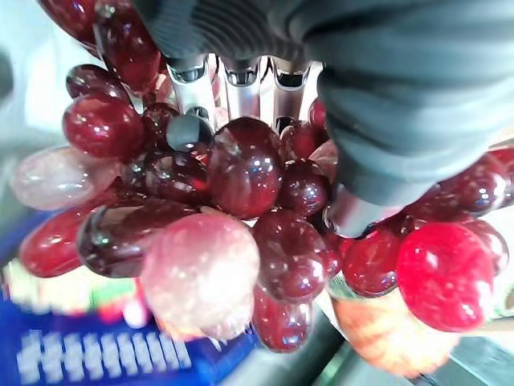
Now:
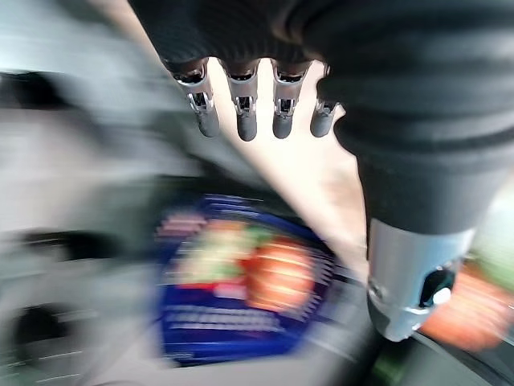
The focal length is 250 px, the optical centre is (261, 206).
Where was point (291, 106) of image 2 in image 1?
moved
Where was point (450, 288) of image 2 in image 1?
on the gripper
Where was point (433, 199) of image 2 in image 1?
on the gripper
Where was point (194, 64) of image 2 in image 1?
on the gripper
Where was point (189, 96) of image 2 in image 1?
moved
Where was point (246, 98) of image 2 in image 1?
moved
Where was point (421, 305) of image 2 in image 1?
on the gripper
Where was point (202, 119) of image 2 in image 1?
moved
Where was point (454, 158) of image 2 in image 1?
moved
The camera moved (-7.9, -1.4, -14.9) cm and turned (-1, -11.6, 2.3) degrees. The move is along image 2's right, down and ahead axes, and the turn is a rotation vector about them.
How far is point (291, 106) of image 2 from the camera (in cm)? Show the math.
Same point in image 1: it moved, so can't triangulate
Depth ≈ 15.5 cm
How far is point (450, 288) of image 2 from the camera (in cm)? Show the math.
Same point in image 1: it moves with the camera, so can't triangulate
Depth ≈ 6.6 cm
